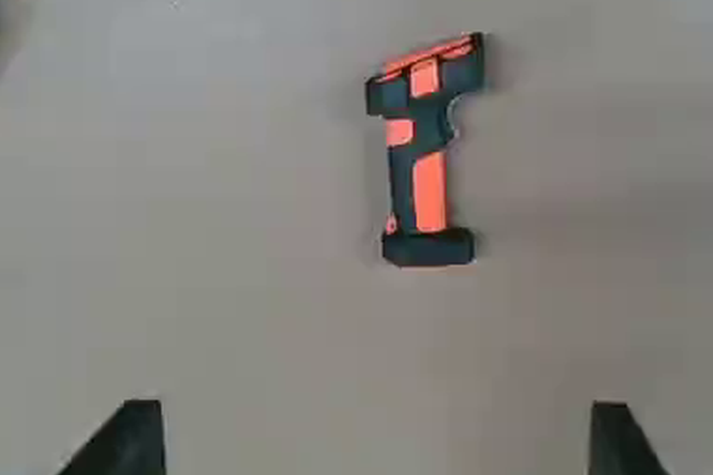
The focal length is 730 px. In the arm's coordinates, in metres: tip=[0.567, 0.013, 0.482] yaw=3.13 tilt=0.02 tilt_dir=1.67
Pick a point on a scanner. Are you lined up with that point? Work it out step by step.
Scanner: at (421, 149)
Spot straight below the gripper: (417, 158)
Error right in the picture ~ 0.003 m
Error up in the picture ~ 0.008 m
Picture right, in the arm's axes = (cos(yaw), sin(yaw)) = (cos(3.13), sin(3.13)) = (-1.000, 0.012)
Picture up, in the arm's axes = (-sin(yaw), cos(yaw)) = (-0.012, -1.000)
Move = error right * picture right + error up * picture up = 0.003 * (-1.000, 0.012) + 0.008 * (-0.012, -1.000) = (-0.003, -0.008) m
Goal = tip + move = (0.567, 0.013) + (-0.003, -0.008) = (0.564, 0.005) m
Length of the move = sqrt((-0.003)**2 + (-0.008)**2) = 0.009 m
Lined up (within 0.02 m)? 0.009 < 0.02, so yes
